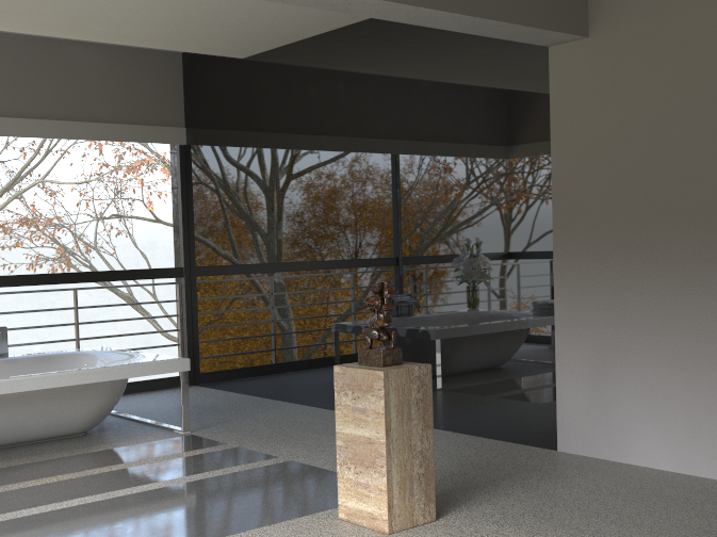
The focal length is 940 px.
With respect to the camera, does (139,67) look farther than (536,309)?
Yes

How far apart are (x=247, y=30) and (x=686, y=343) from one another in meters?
3.71

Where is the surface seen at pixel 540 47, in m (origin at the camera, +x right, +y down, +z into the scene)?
(1.04, -1.26, 5.49)

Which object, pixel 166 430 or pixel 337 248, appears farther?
pixel 337 248

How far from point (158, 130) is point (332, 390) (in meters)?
2.91

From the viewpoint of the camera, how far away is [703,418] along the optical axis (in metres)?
4.83

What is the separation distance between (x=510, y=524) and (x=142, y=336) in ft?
22.0

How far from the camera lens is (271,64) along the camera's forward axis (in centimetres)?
744

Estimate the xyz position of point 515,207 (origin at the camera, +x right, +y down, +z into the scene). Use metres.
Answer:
(0.93, -0.36, 5.68)

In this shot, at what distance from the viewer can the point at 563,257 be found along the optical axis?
17.8 ft

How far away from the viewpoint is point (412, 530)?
4.05 meters

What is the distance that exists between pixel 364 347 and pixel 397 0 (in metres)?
1.57

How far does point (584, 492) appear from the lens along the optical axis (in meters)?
4.60

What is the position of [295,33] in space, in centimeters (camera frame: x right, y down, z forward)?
(-46, -171, 692)

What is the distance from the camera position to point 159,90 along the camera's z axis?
8280 mm

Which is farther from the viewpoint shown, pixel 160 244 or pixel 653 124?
pixel 160 244

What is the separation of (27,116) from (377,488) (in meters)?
4.92

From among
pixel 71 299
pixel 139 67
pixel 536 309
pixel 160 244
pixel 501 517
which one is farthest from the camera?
pixel 160 244

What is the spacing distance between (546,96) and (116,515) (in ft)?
10.7

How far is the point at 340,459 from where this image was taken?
4.20 meters

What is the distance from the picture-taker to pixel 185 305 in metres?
8.46

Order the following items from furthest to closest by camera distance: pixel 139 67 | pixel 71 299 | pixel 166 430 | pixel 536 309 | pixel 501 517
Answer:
pixel 71 299 > pixel 139 67 > pixel 166 430 > pixel 536 309 > pixel 501 517

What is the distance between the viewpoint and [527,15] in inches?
193
